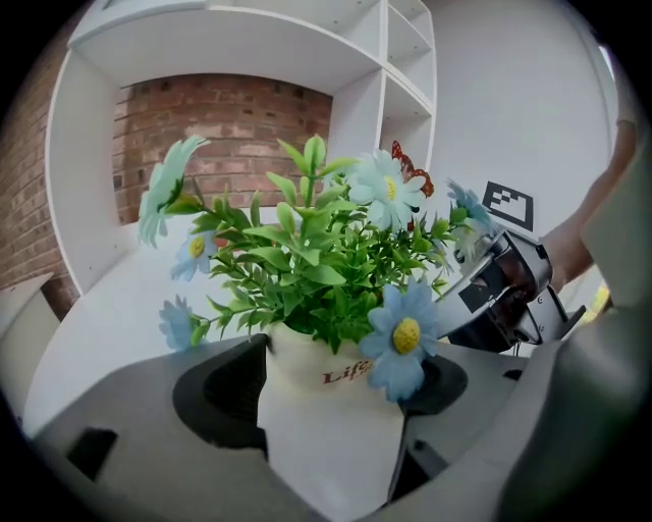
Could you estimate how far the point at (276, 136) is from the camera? Roughly 17.3 inches.
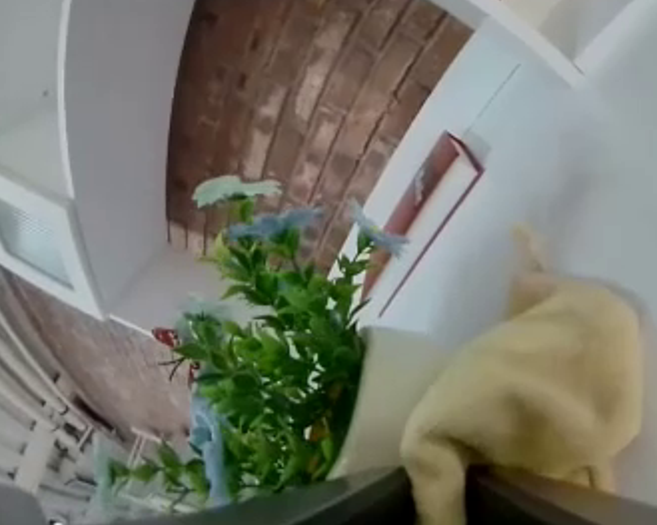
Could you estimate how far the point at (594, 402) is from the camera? Roughly 2.9 inches.
